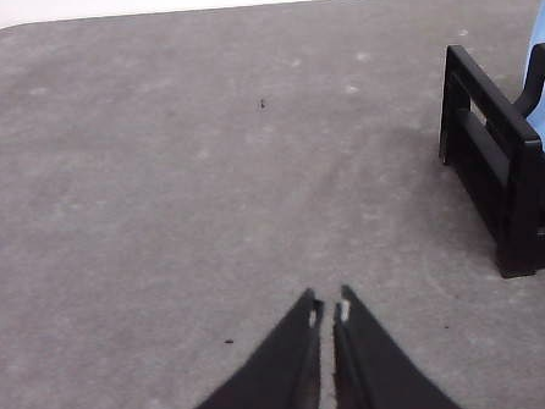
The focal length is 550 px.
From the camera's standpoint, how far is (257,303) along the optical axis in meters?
0.285

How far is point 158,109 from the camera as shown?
481 millimetres

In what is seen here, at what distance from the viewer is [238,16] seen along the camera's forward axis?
66.4cm

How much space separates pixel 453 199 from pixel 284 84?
0.714 ft

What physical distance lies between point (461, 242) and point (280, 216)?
10.8cm

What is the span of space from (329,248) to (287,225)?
3.4 centimetres

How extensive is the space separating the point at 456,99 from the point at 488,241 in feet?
0.305

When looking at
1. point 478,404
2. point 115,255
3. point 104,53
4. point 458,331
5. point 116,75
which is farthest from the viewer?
point 104,53

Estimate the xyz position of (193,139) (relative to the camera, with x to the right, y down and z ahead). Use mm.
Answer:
(-60, -50, 430)

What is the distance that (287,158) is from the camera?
39.2 cm

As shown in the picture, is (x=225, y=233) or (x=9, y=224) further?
(x=9, y=224)

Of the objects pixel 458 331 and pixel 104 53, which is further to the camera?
pixel 104 53

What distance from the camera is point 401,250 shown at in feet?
0.987

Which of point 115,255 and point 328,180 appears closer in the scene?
point 115,255

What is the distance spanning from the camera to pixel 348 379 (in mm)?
92

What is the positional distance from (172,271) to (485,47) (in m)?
0.376

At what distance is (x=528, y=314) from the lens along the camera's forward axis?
0.255 metres

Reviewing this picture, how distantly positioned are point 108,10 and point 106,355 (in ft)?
1.817

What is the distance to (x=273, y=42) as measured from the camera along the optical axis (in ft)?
1.920

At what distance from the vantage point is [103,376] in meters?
0.263

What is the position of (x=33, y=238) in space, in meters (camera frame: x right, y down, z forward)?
(-0.143, 0.020, 0.354)

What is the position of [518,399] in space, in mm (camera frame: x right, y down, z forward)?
(99, 79, 221)

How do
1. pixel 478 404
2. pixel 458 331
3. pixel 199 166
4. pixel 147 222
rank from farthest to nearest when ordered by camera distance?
pixel 199 166 > pixel 147 222 > pixel 458 331 > pixel 478 404
